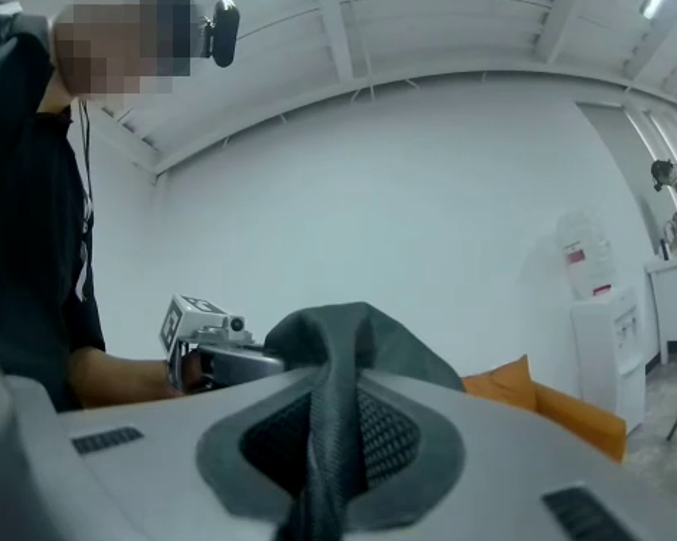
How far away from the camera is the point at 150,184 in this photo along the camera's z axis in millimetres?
1590

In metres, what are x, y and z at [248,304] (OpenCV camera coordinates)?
(-0.574, 0.220, 1.320)

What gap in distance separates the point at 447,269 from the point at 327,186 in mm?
897

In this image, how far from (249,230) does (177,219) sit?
0.818m

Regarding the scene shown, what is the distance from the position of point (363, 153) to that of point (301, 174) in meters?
0.452

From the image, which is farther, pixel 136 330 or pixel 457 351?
pixel 136 330

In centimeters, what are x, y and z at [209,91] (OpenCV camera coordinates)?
(-99.7, -138.0, 121.6)

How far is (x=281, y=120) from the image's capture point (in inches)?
61.26

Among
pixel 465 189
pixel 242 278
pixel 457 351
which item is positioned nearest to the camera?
pixel 457 351

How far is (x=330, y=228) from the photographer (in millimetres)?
1301

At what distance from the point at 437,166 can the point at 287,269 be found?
3.804 ft

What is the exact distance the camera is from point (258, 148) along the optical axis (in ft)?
5.061

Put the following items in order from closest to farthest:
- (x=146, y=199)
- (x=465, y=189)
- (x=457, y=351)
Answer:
1. (x=457, y=351)
2. (x=465, y=189)
3. (x=146, y=199)

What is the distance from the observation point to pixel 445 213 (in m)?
1.178

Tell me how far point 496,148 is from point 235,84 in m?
1.968

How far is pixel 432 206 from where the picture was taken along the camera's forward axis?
1.200 m

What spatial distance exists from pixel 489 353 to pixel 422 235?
749 mm

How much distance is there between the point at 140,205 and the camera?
1485 mm

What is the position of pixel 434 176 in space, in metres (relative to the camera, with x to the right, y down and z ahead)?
(0.605, -0.587, 1.230)

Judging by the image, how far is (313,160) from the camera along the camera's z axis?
141.7 centimetres

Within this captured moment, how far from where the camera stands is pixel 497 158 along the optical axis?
45.80 inches

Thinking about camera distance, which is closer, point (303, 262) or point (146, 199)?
point (303, 262)

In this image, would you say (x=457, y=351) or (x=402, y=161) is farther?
(x=402, y=161)
